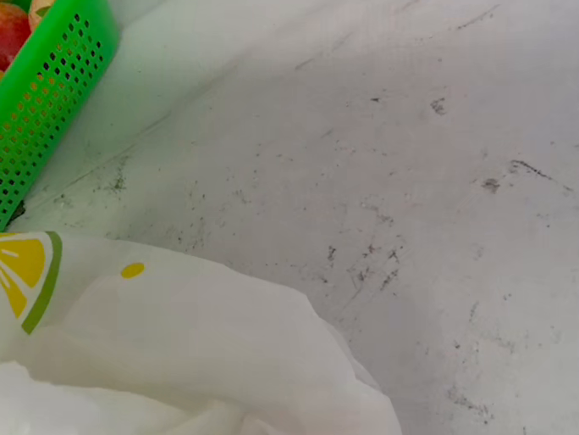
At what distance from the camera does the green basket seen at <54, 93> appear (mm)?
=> The green basket seen at <54, 93> sits about 360 millimetres away.
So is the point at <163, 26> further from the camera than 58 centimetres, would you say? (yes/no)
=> No
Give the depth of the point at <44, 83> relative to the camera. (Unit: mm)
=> Somewhere near 345 millimetres.
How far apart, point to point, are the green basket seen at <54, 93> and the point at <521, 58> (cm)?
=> Roughly 29.2 centimetres.
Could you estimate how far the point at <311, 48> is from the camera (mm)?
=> I'd say 389 millimetres.
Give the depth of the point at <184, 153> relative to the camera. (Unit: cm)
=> Looks like 38.1 centimetres.
